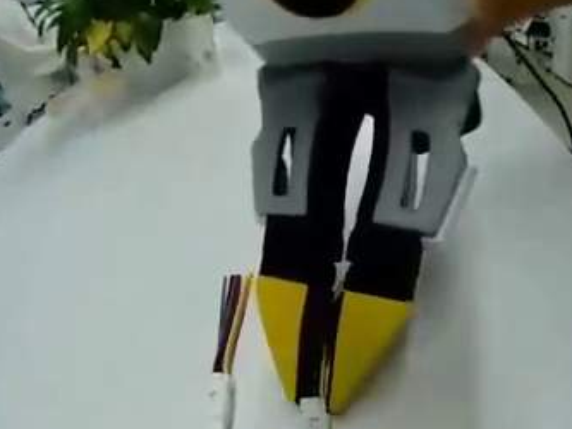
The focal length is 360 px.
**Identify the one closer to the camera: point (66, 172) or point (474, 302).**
point (474, 302)

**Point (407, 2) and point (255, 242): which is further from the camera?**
point (255, 242)

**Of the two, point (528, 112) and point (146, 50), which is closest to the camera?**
point (528, 112)

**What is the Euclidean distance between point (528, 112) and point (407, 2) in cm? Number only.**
32

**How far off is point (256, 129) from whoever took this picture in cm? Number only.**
36

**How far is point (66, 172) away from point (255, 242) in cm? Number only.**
36

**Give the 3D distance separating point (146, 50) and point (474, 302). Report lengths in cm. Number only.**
61

